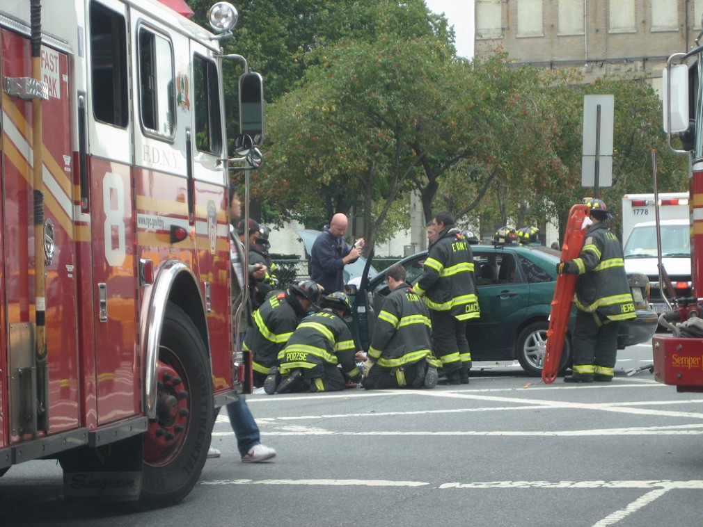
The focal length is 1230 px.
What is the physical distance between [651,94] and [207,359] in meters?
40.8

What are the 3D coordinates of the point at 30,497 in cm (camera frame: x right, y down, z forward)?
(-187, 136, 714)

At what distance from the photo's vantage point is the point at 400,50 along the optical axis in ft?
97.9

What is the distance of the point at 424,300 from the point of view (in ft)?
44.0

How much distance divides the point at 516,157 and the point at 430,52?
4.05m

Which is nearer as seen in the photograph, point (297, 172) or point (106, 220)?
point (106, 220)

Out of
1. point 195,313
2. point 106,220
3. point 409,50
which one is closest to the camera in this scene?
point 106,220

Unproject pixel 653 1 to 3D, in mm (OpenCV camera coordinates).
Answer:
(16326, -14179, 66562)

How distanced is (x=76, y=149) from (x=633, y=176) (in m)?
41.4

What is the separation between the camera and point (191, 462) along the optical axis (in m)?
6.76

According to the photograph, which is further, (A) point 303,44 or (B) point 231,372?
(A) point 303,44

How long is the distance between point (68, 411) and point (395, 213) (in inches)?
2603

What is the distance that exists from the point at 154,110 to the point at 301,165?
2558 cm

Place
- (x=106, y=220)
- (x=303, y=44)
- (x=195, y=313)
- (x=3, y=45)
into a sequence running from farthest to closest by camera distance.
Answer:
(x=303, y=44)
(x=195, y=313)
(x=106, y=220)
(x=3, y=45)

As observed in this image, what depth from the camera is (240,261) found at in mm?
8047

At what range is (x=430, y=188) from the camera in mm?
36125

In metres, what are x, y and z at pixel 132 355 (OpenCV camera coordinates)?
(-1.04, 0.44, 5.84)

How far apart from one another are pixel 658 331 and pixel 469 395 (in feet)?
22.3

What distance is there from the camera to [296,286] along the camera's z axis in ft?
43.5

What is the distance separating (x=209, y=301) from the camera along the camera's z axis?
7.19 m

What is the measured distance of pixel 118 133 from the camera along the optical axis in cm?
580

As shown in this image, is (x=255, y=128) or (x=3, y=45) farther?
(x=255, y=128)

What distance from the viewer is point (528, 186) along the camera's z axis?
35.4 metres
